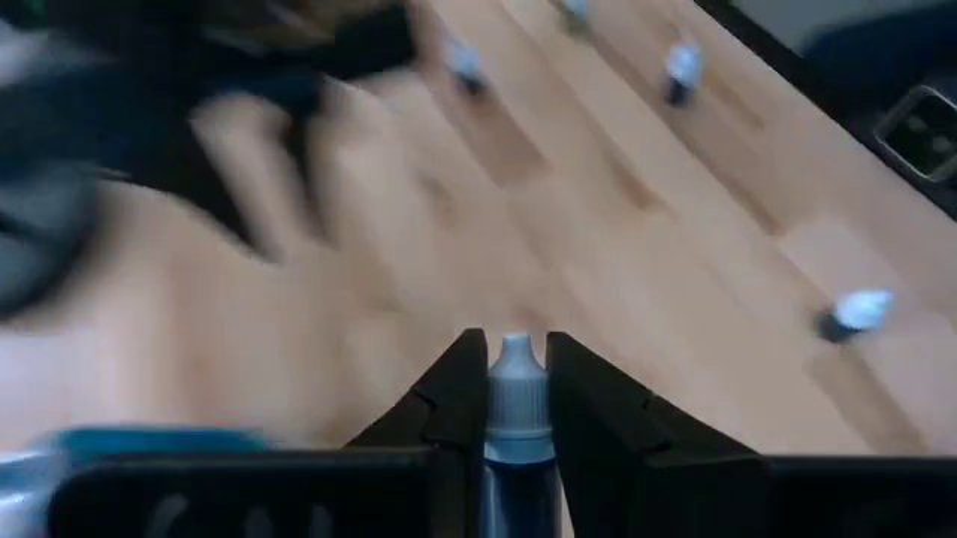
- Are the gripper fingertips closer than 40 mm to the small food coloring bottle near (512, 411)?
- Yes
